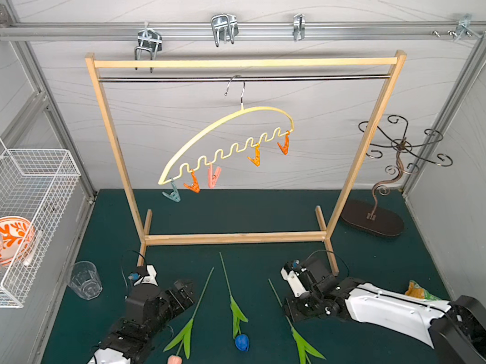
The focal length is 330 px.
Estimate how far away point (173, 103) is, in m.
1.01
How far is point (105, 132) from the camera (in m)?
0.73
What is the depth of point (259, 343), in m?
0.87
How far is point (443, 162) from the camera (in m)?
0.86
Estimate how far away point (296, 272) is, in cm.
75.1
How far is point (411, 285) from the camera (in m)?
0.96
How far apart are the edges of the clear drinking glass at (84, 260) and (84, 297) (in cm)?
11.0
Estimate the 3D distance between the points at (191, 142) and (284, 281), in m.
0.43
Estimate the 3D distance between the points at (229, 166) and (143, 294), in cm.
36.0
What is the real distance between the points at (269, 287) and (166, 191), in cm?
43.4
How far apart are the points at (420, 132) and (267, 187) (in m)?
0.54
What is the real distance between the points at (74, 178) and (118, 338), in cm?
40.8
